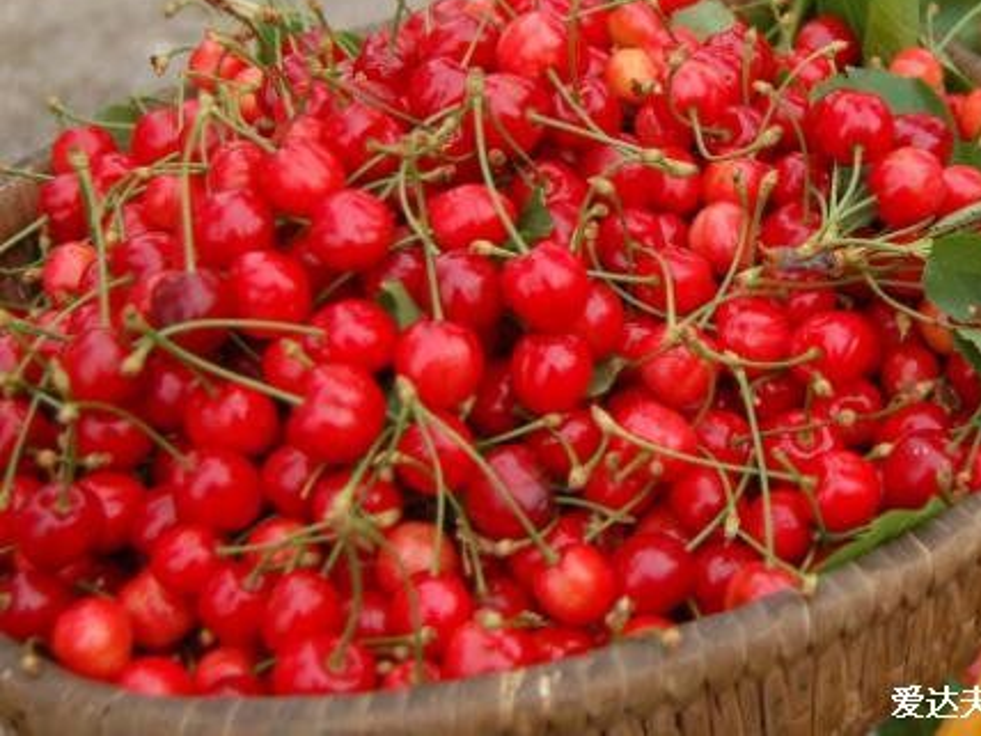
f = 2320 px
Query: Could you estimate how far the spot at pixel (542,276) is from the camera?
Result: Around 0.444m.
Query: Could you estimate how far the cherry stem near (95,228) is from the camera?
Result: Around 0.453m.
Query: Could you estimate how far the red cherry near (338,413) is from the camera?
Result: Around 0.433m.
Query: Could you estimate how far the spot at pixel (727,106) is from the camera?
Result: Around 0.508m.
